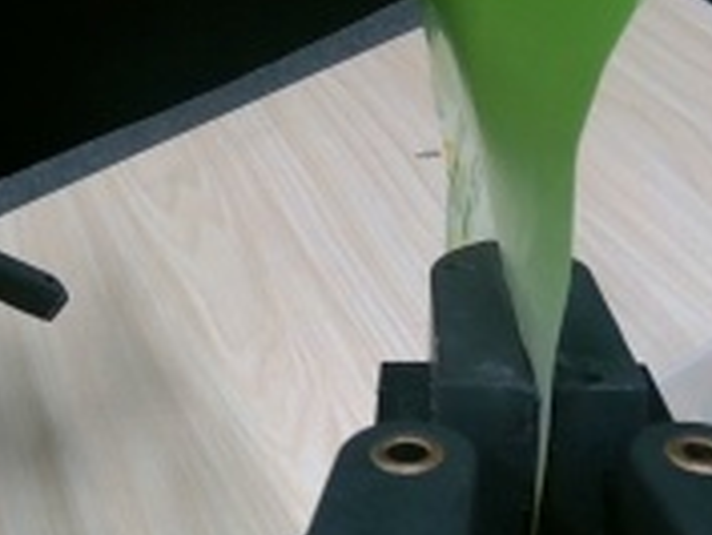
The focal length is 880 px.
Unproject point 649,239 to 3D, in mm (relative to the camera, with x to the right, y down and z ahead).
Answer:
(149, -14, 434)

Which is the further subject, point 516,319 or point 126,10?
point 126,10

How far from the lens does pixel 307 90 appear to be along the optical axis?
1.829 feet

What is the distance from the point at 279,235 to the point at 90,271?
106mm

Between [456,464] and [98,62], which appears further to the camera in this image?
[98,62]

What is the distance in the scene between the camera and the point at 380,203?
1.586 ft

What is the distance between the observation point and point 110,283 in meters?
0.484

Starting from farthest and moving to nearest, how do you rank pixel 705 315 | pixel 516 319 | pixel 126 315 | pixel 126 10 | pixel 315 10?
pixel 315 10, pixel 126 10, pixel 126 315, pixel 705 315, pixel 516 319

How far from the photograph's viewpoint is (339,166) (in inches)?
19.99

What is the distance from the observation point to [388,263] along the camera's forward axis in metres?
0.455

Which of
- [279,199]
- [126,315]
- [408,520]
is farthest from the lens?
[279,199]

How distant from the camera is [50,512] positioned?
0.403 m

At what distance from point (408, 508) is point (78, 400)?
0.402m

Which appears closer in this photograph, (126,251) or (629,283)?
(629,283)

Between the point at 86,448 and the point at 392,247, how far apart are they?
178mm

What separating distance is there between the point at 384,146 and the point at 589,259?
0.144 m

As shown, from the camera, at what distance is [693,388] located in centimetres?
34.2

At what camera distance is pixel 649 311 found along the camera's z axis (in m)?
0.408

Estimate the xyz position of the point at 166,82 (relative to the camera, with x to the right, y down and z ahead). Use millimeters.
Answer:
(-233, -232, 1114)

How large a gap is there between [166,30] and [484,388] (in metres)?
1.060

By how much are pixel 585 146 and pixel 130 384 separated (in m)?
0.273

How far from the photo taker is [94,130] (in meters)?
1.110

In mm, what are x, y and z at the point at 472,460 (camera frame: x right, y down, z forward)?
(10, 16, 71)
